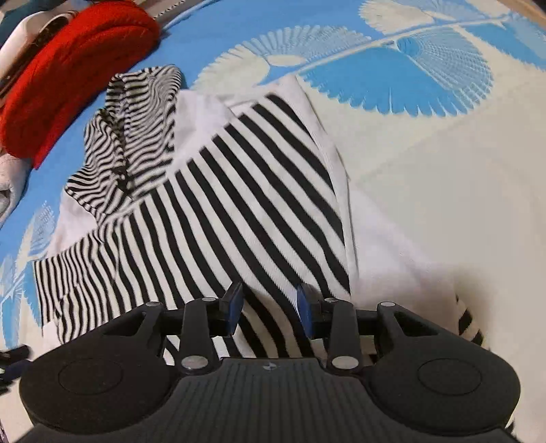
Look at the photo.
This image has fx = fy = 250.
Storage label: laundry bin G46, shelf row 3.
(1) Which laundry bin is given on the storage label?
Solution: The laundry bin is G46.
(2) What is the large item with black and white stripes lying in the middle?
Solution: a piece of clothing
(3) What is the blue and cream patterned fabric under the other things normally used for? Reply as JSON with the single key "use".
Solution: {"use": "covering a surface"}
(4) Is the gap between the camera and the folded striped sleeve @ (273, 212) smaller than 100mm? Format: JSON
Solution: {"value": false}
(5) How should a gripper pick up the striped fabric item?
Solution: pinch a fold and lift gently
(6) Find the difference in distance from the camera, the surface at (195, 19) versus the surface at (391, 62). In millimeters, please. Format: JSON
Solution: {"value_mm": 258}
